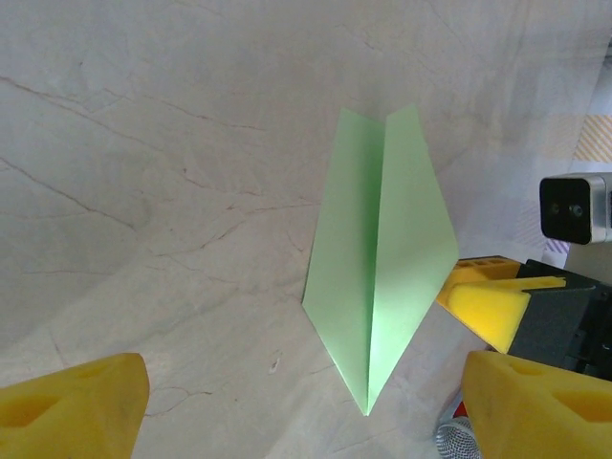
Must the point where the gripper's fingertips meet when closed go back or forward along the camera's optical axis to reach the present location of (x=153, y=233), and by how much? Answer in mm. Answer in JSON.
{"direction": "forward", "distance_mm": 36}

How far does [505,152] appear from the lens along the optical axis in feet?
1.222

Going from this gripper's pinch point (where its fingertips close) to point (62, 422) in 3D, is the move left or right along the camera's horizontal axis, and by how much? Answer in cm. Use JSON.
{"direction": "left", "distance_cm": 4.1}

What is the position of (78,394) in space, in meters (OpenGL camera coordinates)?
(-0.042, -0.031, -0.070)

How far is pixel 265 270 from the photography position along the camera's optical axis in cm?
17.1

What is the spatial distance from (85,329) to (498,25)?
34.5 cm

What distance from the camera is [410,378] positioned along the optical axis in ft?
1.071

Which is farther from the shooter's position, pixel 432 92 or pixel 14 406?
pixel 432 92

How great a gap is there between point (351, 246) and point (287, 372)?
0.078 meters

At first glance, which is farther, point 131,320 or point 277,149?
point 277,149

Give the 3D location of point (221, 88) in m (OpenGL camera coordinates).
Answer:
(-0.028, 0.051, -0.134)

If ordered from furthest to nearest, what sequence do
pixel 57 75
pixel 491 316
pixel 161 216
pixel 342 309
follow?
pixel 342 309 > pixel 491 316 > pixel 161 216 > pixel 57 75

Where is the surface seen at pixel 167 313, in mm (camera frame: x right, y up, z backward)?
(-49, -31, -139)

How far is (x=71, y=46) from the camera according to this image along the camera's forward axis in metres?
0.100

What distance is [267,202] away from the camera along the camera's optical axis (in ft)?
0.532

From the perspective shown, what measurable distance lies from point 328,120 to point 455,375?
0.366 meters

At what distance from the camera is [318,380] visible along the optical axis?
8.80 inches

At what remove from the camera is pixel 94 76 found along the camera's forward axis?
105 mm

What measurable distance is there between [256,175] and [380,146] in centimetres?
9.0

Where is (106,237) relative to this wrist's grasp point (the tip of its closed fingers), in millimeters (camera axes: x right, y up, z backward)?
(-62, 33, -25)

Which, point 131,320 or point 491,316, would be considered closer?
point 131,320

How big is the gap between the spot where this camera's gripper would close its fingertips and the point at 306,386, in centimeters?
13.5

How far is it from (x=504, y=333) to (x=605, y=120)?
2.155ft

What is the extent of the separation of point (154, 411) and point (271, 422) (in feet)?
0.247

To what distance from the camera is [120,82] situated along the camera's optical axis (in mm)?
110

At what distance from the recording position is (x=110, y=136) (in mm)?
112

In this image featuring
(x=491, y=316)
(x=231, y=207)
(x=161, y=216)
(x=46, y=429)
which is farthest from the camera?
(x=491, y=316)
